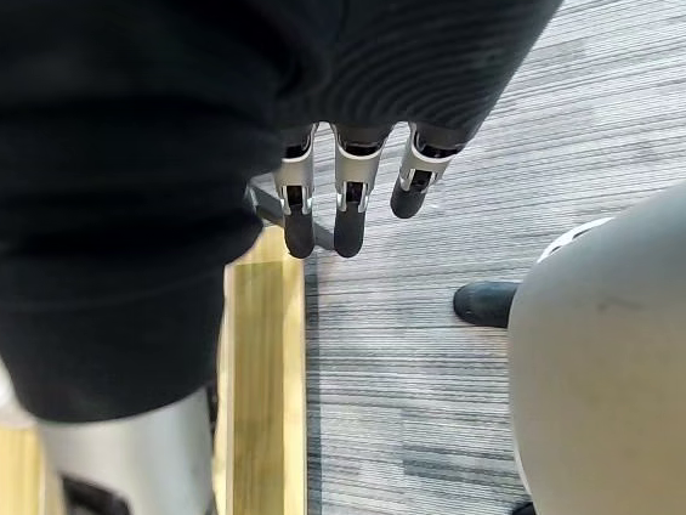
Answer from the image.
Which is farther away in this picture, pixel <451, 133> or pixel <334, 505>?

Pixel <334, 505> is further away.

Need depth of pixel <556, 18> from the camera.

The camera is 55.5 centimetres from pixel <556, 18>.

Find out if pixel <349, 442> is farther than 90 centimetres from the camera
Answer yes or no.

No

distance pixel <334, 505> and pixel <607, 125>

It's about 69.2 centimetres.

